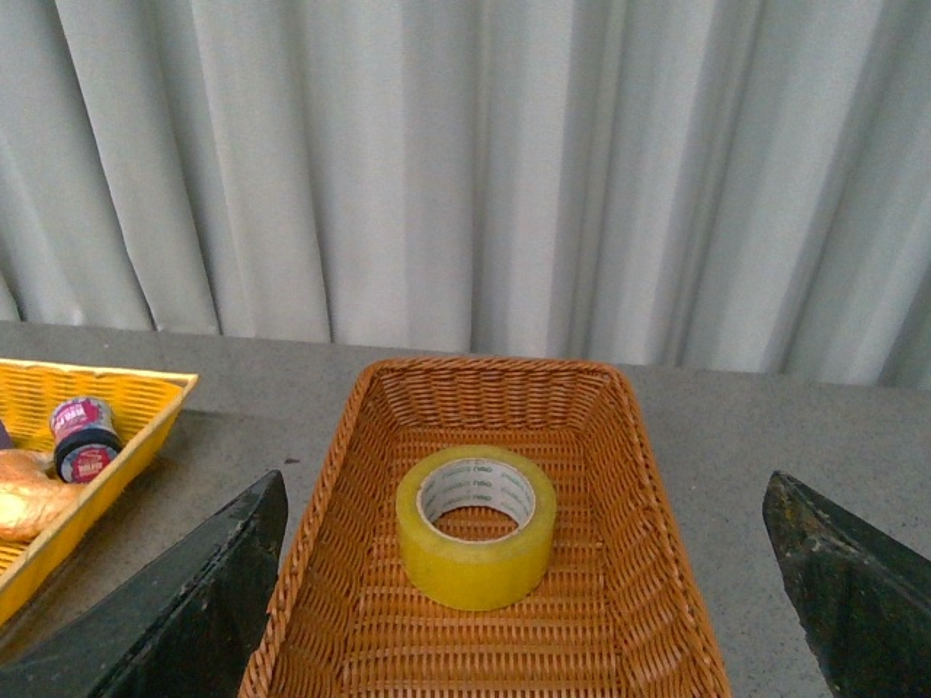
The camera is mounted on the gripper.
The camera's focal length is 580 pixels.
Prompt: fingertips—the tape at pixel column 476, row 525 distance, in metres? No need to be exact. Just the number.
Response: 0.37

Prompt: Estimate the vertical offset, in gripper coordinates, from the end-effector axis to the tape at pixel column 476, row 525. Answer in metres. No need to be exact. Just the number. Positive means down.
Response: 0.27

